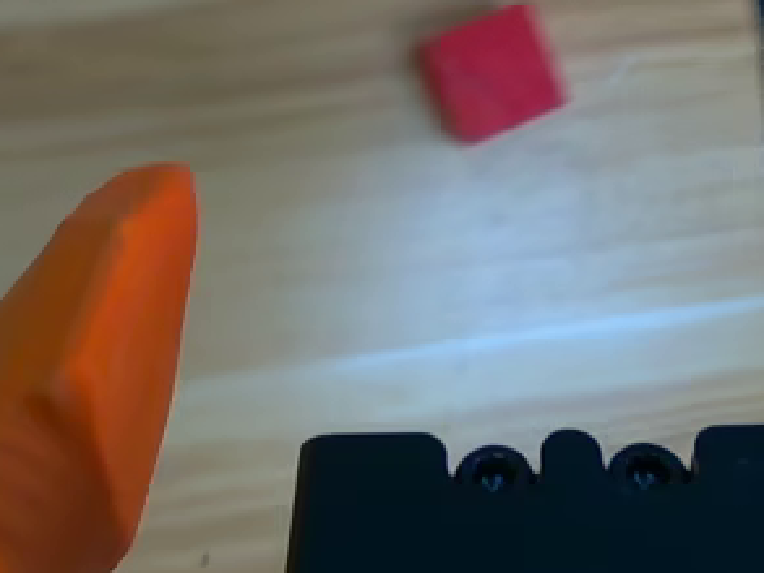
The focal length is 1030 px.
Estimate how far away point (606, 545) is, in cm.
7.2
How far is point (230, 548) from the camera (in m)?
0.39
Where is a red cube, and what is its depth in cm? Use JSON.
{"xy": [488, 71], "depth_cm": 35.4}
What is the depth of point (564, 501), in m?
0.08
